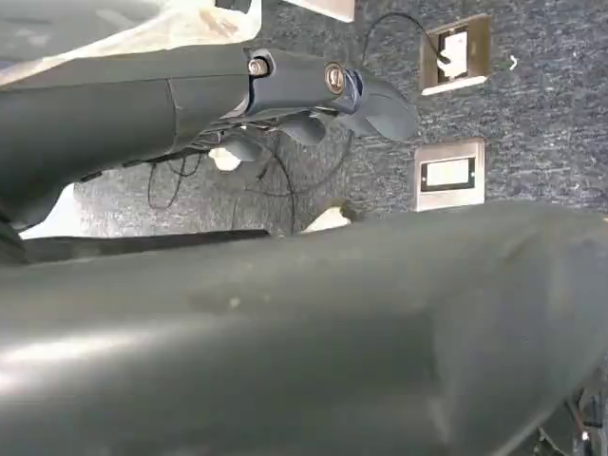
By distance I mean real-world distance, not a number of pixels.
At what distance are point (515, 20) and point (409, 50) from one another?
0.182 m

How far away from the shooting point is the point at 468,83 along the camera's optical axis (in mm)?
697

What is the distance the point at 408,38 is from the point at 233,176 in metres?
0.519

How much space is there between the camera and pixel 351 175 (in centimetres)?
82.1

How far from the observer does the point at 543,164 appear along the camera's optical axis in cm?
61.2

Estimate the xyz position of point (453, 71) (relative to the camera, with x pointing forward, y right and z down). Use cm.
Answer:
(71.3, 26.2, -27.4)

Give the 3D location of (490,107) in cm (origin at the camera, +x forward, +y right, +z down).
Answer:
(67.0, 30.7, -19.8)

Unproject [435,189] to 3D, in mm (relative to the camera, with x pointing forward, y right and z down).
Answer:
(707, 227, -67)

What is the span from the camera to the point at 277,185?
37.13 inches

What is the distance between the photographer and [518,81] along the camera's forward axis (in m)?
0.648

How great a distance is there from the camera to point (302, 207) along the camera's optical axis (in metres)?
0.888

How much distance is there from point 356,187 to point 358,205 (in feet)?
0.123

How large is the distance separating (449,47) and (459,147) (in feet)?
0.619

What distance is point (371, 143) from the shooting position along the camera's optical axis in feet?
2.625

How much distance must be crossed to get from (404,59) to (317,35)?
0.805 ft

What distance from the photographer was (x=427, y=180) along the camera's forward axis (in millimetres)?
717

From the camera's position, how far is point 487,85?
2.223 feet

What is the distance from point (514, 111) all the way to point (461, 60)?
0.450 feet
